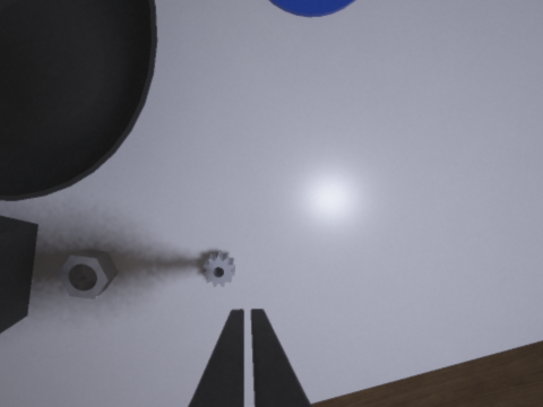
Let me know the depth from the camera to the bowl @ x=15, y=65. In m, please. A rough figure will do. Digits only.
0.18
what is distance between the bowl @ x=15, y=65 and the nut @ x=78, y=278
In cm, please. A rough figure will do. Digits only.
16
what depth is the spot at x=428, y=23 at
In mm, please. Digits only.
207
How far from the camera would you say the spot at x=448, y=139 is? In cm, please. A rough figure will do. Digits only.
22
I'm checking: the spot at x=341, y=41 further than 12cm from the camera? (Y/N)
Y
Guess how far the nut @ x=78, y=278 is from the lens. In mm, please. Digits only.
191
